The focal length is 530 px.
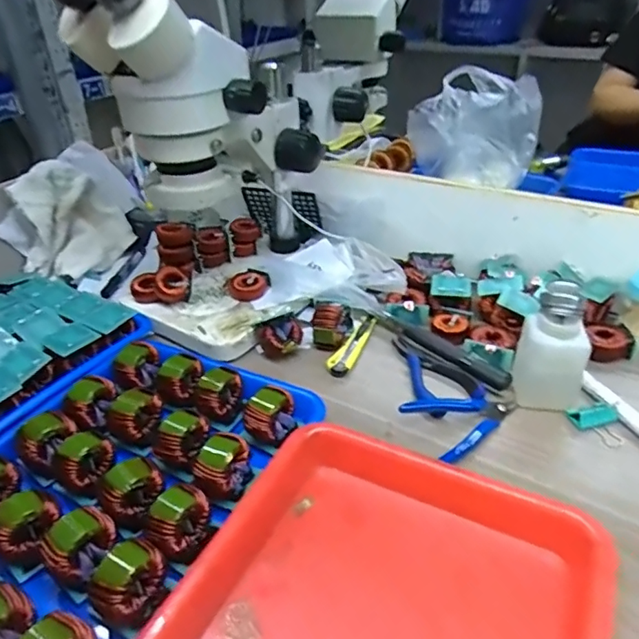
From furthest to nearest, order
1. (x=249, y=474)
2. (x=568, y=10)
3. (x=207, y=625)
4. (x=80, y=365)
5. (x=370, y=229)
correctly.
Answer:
1. (x=568, y=10)
2. (x=370, y=229)
3. (x=80, y=365)
4. (x=249, y=474)
5. (x=207, y=625)

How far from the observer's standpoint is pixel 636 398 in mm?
545

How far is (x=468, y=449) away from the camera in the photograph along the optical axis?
480 millimetres

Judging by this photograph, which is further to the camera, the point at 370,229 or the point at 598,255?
the point at 370,229

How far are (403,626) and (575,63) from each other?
215.1 centimetres

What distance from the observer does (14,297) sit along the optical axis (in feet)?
2.184

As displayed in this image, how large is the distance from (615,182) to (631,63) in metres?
0.468

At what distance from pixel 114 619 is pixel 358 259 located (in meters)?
0.499

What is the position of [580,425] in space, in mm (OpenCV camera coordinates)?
(246, 100, 504)

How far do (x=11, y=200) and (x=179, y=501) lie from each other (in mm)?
560

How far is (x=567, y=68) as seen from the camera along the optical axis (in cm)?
198.1

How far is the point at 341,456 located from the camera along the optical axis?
46.1 cm

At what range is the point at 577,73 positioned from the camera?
1.969m

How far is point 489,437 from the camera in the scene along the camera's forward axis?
1.648 feet

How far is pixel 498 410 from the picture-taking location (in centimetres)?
52.8

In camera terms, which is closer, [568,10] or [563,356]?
[563,356]

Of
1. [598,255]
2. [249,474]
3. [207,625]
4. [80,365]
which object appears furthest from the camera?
[598,255]

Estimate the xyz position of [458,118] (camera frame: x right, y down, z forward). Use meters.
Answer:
(0.222, -0.321, 0.852)

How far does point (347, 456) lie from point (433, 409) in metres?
0.105

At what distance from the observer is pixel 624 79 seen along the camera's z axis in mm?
1215

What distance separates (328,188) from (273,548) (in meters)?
0.512

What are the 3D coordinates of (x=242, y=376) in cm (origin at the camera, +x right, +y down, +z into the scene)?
(-7.7, 5.7, 53.7)

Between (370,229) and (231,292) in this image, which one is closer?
(231,292)
